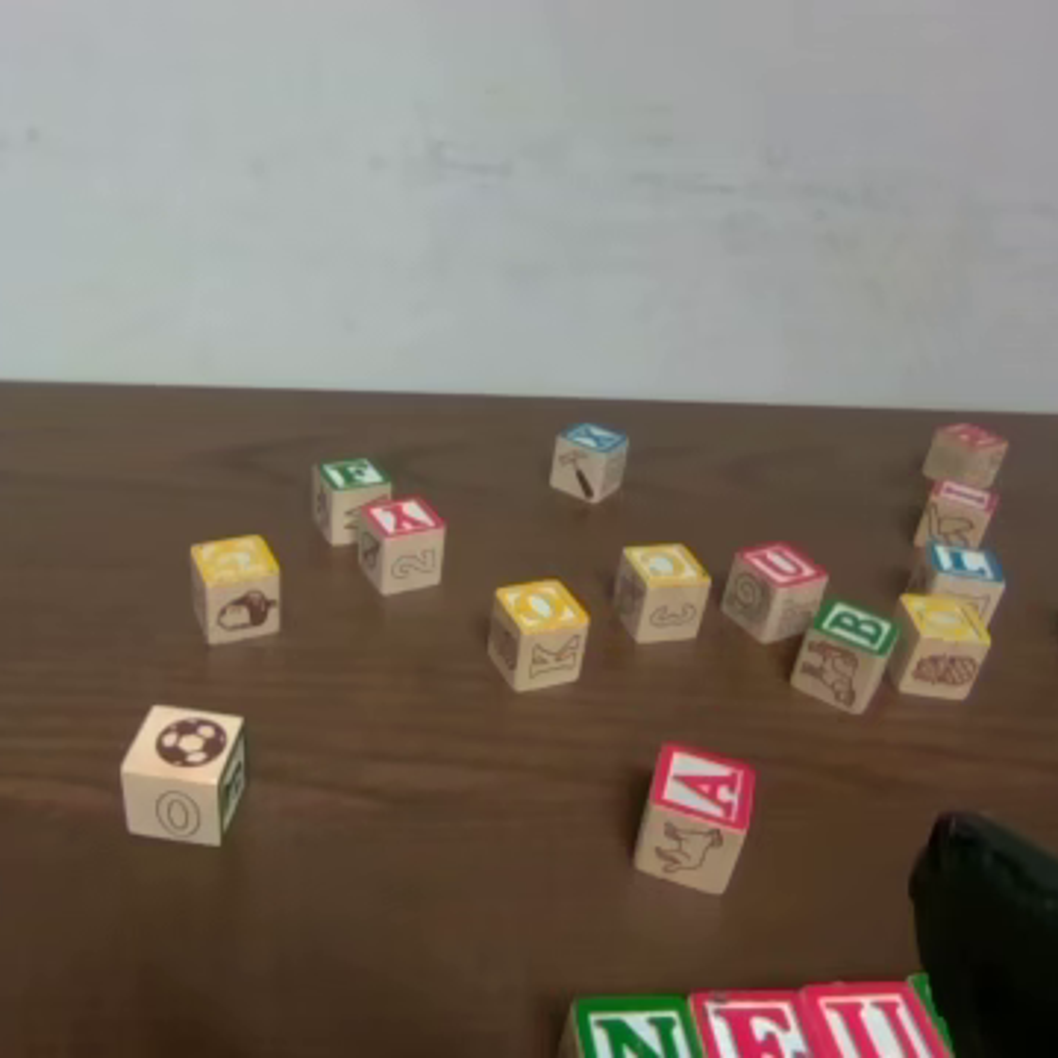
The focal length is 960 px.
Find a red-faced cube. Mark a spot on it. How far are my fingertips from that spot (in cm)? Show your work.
Where the fingertips would meet: at (435, 868), depth ≈ 9.5 cm
Red-faced cube: at (401, 527), depth ≈ 41.7 cm
Forward = object depth - fingertip depth = 41.7 - 9.5 = 32.2 cm
Right of the fingertips ≈ -1.8 cm
Down from the fingertips ≈ -3.5 cm
Distance = sqrt(forward^2 + right^2 + down^2) = sqrt(32.2^2 + (-1.8)^2 + (-3.5)^2) = 32.4 cm
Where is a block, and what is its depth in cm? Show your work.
Location: (186, 759)
Opposite edges: (173, 840), (193, 709)
Size in pixels = sqrt((193 - 173)^2 + (840 - 709)^2) = 133 px
True size ≈ 4.0 cm
Distance = focal length * true size / size in pixels = 960 * 4.0 / 133 = 28.9 cm
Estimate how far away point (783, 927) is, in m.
0.292
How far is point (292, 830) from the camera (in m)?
0.310
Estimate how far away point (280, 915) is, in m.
0.281
